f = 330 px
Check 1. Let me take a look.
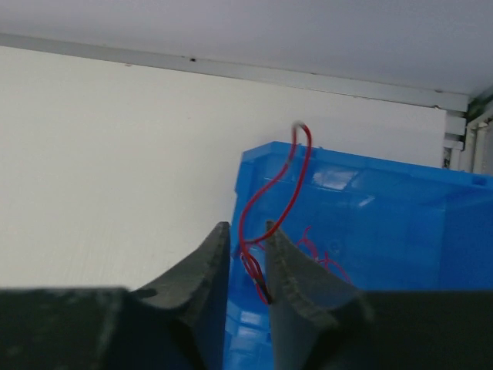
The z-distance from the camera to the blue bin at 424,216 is 36.3 centimeters.
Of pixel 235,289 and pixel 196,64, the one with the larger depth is pixel 196,64.
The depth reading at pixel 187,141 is 41.7 centimeters.
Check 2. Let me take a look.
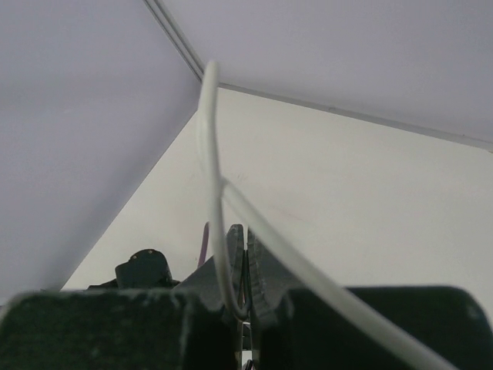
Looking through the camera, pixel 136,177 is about 92.7 centimeters away.
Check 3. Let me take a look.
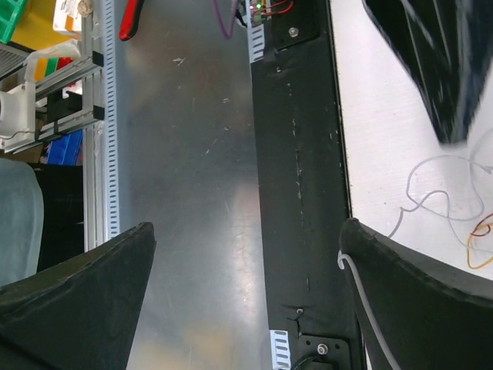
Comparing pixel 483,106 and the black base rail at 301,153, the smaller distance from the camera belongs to pixel 483,106.
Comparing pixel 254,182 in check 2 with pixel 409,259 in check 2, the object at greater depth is pixel 254,182 in check 2.
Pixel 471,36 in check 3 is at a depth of 9.9 centimeters.
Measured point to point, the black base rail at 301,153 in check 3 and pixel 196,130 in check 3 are 20.4 centimeters apart.
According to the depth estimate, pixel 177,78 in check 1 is 43.4 centimeters from the camera.
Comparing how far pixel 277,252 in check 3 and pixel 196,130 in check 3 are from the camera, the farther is pixel 196,130 in check 3.
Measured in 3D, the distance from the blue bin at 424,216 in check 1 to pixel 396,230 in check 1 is 3.5 centimeters.
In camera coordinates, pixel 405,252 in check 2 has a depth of 54.4 centimeters.
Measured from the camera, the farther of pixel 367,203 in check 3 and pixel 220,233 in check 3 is pixel 220,233 in check 3.
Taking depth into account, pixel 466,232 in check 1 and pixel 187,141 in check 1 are 32.2 centimeters apart.
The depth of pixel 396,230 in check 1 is 36.5 centimeters.
